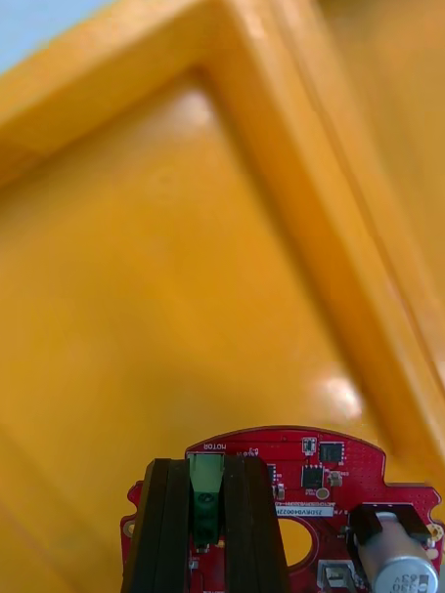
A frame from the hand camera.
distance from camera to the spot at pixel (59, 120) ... 18 cm
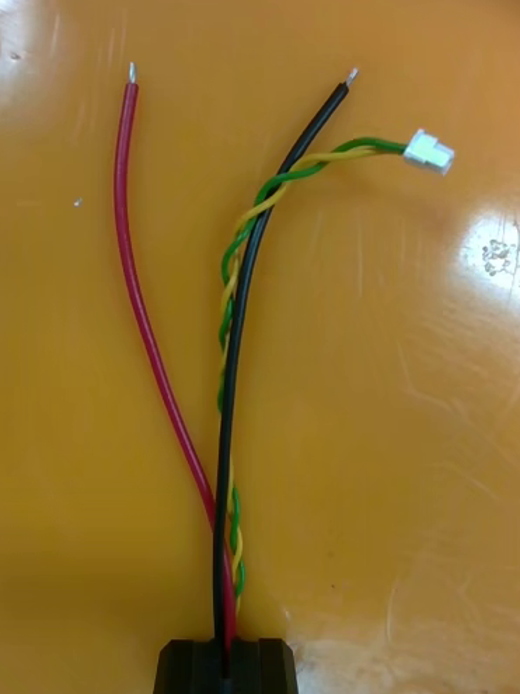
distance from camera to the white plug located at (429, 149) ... 8 cm
